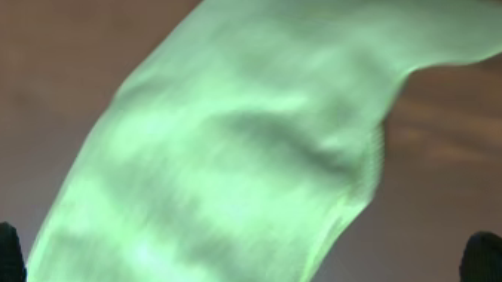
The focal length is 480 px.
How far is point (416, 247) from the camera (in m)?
0.261
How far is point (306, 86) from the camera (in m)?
0.253
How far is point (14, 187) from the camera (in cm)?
29.8
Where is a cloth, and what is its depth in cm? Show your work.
Location: (220, 183)
Opposite edges: (144, 62), (363, 207)
Span in the image = sqrt((363 - 144)^2 + (207 - 62)^2) = 263 px
Actual span ≈ 14.9 cm
Depth = focal length * actual span / span in the image = 480 * 14.9 / 263 = 27.2 cm
